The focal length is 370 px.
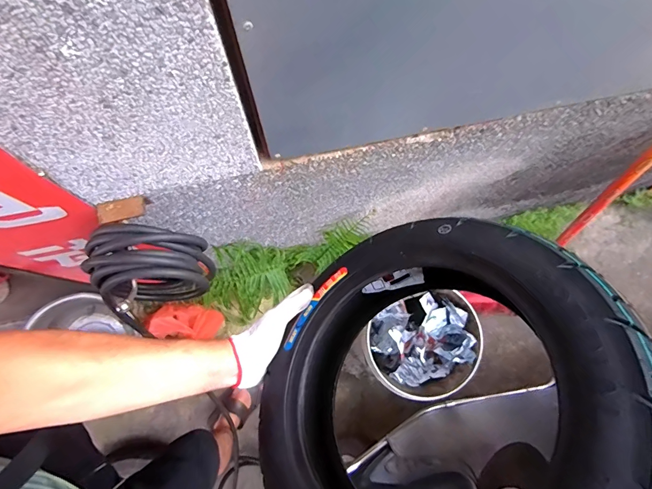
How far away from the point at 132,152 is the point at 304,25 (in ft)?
0.89

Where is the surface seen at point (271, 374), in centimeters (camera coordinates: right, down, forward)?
(-6.7, 16.0, 46.3)

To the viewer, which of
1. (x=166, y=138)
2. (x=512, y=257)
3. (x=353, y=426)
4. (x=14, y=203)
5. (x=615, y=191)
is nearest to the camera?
(x=512, y=257)

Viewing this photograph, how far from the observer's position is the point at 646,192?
1.45 metres

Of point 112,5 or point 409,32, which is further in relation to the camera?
point 409,32

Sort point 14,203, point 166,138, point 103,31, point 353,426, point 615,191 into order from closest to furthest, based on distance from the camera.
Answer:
point 103,31 < point 166,138 < point 14,203 < point 615,191 < point 353,426

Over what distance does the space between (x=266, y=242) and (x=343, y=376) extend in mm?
711

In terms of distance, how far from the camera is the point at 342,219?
2.947 ft

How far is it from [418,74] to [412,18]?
0.279 ft

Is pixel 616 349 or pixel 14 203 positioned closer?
pixel 616 349

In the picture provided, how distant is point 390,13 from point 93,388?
0.57 meters

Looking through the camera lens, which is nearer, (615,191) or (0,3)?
(0,3)

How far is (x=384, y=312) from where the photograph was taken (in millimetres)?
1134

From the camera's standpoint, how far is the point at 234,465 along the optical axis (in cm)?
125.3

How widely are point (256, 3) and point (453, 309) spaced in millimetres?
904

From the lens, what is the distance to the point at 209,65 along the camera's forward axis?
32.9cm

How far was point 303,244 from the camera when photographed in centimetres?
108.2

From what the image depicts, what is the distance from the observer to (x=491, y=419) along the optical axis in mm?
1041

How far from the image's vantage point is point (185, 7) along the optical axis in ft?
0.89

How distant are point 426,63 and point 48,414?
64.4 centimetres

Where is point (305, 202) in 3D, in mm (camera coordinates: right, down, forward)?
(-40, -81, 723)

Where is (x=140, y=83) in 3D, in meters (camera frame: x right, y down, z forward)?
(-0.166, -0.144, 0.334)

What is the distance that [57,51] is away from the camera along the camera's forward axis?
0.28 meters
